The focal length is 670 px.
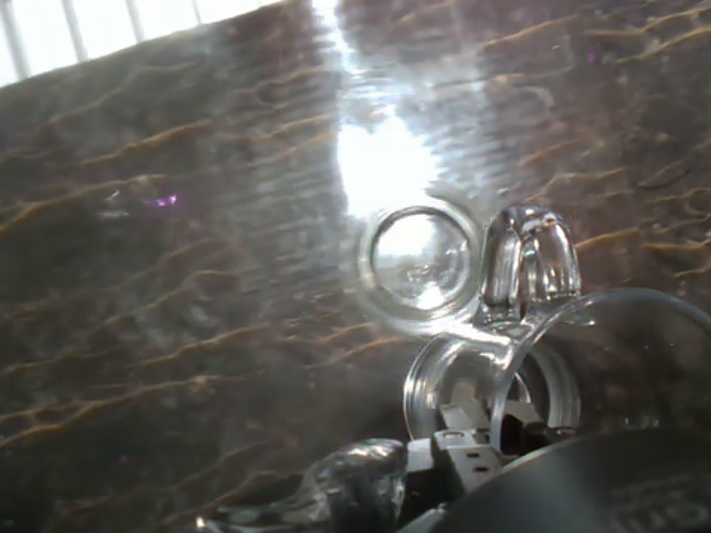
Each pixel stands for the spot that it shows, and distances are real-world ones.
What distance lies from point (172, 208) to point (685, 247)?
0.349 m

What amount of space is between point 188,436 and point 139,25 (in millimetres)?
290

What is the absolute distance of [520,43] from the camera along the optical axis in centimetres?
44.7

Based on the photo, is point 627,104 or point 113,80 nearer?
point 627,104

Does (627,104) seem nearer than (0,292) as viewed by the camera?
Yes

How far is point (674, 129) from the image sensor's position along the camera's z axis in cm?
43.9

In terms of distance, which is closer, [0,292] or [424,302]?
[424,302]

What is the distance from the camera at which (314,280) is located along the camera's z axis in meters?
0.465

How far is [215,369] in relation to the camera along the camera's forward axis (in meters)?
0.474

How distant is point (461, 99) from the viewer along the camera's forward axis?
0.452 meters

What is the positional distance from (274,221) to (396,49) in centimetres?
14.3

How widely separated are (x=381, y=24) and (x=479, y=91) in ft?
0.263

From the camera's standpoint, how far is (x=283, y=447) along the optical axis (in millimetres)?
471

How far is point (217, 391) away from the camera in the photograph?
18.68 inches

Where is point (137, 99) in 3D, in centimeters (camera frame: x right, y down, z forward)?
(-15.2, -11.6, 47.4)

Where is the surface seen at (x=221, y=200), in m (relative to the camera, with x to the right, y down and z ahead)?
(-0.093, -0.046, 0.470)

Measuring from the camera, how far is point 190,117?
1.543ft

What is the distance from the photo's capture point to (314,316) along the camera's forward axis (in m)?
0.466

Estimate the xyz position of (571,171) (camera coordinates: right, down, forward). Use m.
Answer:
(0.144, -0.064, 0.447)

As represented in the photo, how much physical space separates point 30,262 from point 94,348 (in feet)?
0.250

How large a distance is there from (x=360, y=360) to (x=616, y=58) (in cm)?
26.5
